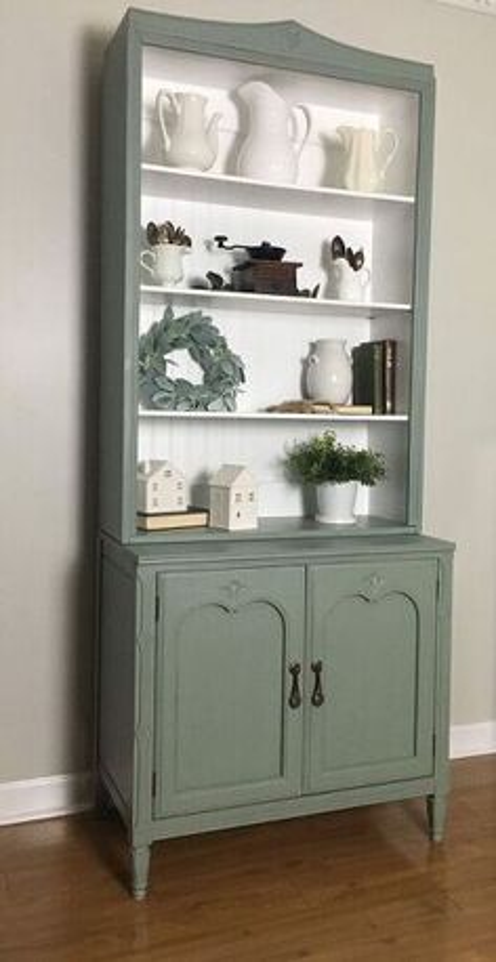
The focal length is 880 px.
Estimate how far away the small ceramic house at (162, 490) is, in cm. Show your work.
Opposite edges: (162, 460), (162, 513)
True size ≈ 14.3 cm
Apparent size = 513 − 460 = 53 px
Depth = focal length × true size / apparent size = 880 × 14.3 / 53 = 237.4 cm
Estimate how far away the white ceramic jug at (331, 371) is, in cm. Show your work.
Opposite edges: (329, 338), (329, 404)
True size ≈ 19.9 cm
Apparent size = 404 − 338 = 66 px
Depth = focal length × true size / apparent size = 880 × 19.9 / 66 = 265.3 cm
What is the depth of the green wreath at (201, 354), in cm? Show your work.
Opposite edges: (138, 365), (243, 365)
True size ≈ 29.6 cm
Apparent size = 243 − 138 = 105 px
Depth = focal length × true size / apparent size = 880 × 29.6 / 105 = 248.1 cm
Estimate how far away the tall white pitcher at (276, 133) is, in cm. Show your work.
Opposite edges: (262, 81), (262, 183)
True size ≈ 28.5 cm
Apparent size = 183 − 81 = 102 px
Depth = focal length × true size / apparent size = 880 × 28.5 / 102 = 245.9 cm
